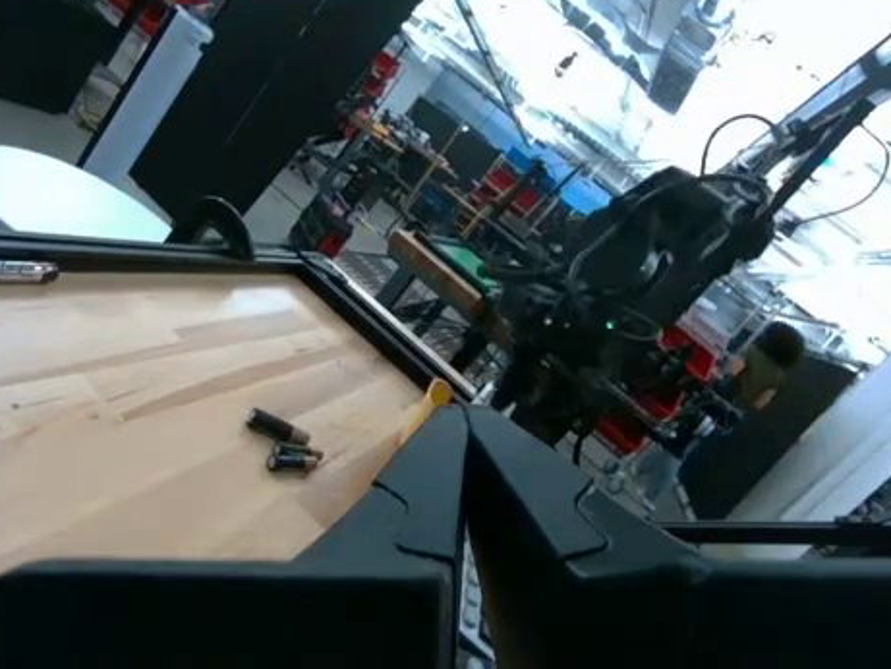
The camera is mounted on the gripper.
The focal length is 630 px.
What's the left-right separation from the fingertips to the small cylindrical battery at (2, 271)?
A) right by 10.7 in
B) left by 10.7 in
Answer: B) left by 10.7 in
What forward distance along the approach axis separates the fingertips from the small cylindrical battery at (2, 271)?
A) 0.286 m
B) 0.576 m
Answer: A) 0.286 m
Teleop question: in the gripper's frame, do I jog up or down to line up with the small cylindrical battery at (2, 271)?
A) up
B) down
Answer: B) down
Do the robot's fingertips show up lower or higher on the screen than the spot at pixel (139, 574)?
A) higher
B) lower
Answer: A) higher
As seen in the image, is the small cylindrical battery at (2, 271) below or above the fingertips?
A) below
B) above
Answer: B) above
